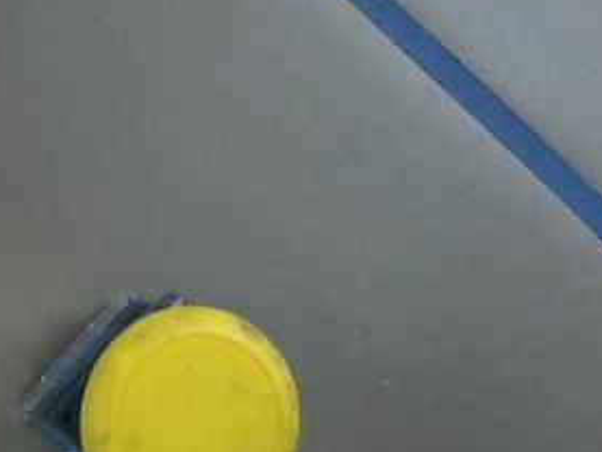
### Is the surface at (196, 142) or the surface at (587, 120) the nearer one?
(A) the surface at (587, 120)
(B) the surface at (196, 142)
B

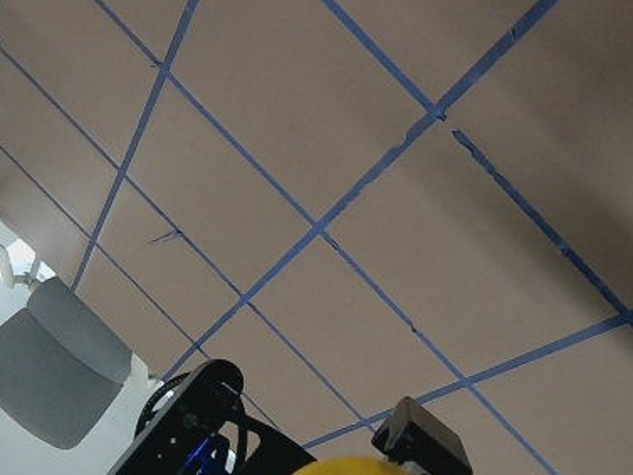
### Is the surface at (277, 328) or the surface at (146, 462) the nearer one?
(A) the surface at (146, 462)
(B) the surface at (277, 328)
A

